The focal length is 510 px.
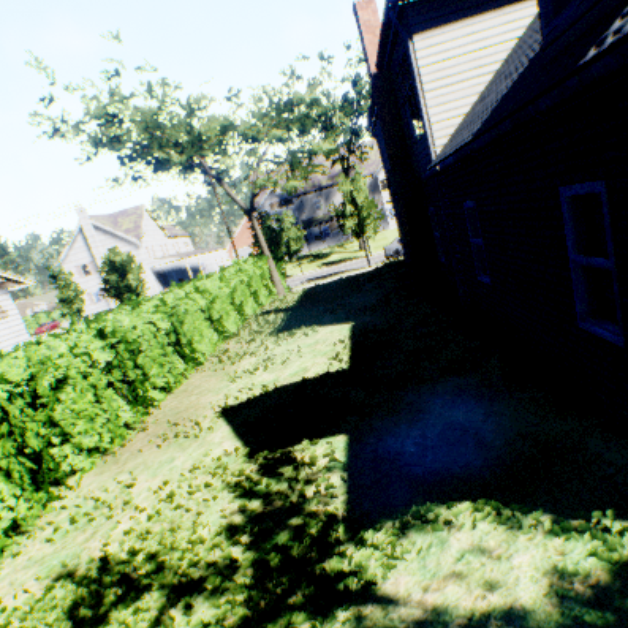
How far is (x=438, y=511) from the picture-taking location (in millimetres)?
4479

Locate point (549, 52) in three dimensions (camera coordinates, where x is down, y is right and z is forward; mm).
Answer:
(-2723, 2525, 5578)

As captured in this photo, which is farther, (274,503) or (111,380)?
(111,380)

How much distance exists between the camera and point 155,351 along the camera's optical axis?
45.0ft

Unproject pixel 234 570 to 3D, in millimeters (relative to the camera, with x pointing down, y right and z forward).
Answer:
(2568, -783, 4831)

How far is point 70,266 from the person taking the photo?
67.3m

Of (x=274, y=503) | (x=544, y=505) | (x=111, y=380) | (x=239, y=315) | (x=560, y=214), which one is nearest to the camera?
(x=544, y=505)

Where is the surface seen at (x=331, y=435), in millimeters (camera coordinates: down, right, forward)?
(1897, 279, 7555)

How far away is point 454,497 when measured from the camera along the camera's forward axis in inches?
184

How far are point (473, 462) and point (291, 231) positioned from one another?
46019 mm

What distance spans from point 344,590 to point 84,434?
23.5 feet

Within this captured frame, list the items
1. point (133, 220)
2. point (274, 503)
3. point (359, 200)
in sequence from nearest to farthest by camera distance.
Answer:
point (274, 503), point (359, 200), point (133, 220)

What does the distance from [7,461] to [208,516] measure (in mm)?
3554

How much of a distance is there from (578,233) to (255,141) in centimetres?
3219

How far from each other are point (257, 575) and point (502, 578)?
2.33 m

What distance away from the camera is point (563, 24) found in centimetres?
514

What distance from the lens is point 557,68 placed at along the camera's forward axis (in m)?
4.84

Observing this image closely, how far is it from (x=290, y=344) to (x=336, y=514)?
1018 cm

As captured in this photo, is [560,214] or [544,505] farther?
[560,214]

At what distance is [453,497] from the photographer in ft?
15.3

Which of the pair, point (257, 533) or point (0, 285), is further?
point (0, 285)

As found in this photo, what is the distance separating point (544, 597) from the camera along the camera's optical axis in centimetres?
298

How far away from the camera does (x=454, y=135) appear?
36.4 ft
